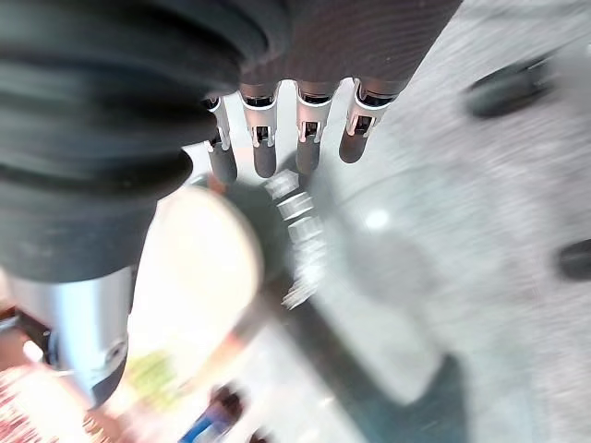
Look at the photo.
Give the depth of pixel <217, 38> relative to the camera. 5.1cm
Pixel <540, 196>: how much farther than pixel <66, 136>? 48.0cm
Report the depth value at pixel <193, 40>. 4.8cm
